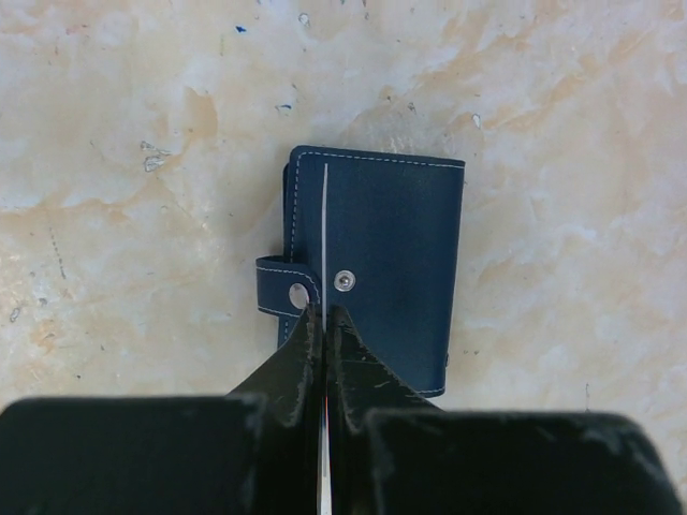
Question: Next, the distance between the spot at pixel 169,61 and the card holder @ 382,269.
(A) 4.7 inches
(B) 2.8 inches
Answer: (A) 4.7 inches

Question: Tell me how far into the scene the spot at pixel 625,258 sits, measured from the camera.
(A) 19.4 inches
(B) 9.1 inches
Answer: (B) 9.1 inches

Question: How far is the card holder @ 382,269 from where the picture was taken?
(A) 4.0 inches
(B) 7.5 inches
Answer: (B) 7.5 inches

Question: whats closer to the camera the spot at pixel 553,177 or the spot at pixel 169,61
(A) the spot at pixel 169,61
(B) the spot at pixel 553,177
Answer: (A) the spot at pixel 169,61

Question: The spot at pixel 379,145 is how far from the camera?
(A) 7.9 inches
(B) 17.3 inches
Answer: (A) 7.9 inches

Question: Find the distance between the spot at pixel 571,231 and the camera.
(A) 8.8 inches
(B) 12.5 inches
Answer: (A) 8.8 inches

